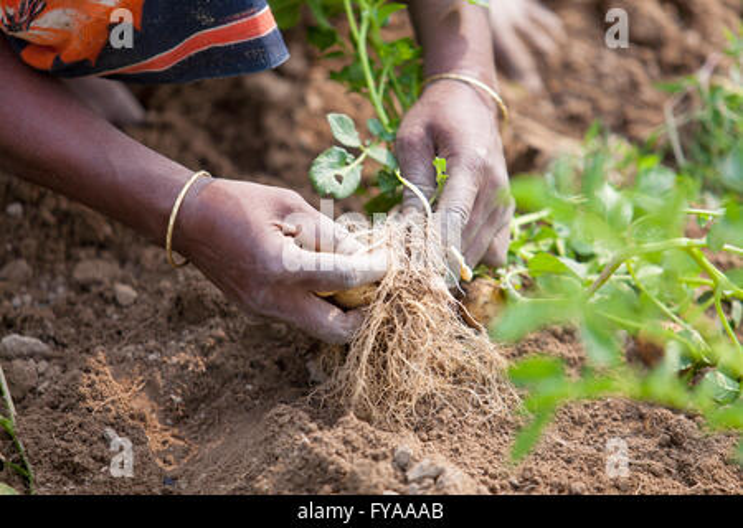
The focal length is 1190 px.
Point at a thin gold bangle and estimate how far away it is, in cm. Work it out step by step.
Location: (175, 215)
Edge pixels: (169, 263), (197, 172)
Apparent size = √((197 - 169)² + (263 - 172)²) = 95 px
Physical size ≈ 7.3 cm
Depth = focal length · physical size / apparent size = 1190 · 7.3 / 95 = 91.4 cm
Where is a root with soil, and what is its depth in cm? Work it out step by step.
Location: (416, 344)
Edge pixels: (400, 216), (426, 421)
Apparent size = √((426 - 400)² + (421 - 216)²) = 207 px
Physical size ≈ 16.3 cm
Depth = focal length · physical size / apparent size = 1190 · 16.3 / 207 = 93.7 cm
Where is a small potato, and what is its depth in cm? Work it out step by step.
Location: (352, 297)
Edge pixels: (317, 294), (375, 292)
Apparent size = √((375 - 317)² + (294 - 292)²) = 58 px
Physical size ≈ 4.5 cm
Depth = focal length · physical size / apparent size = 1190 · 4.5 / 58 = 92.3 cm
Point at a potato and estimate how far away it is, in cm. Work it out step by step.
Location: (481, 301)
Edge pixels: (473, 327), (489, 278)
Apparent size = √((489 - 473)² + (327 - 278)²) = 52 px
Physical size ≈ 4.4 cm
Depth = focal length · physical size / apparent size = 1190 · 4.4 / 52 = 100.7 cm
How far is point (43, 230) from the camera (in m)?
1.182
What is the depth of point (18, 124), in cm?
94.0
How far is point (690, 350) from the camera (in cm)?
97.8
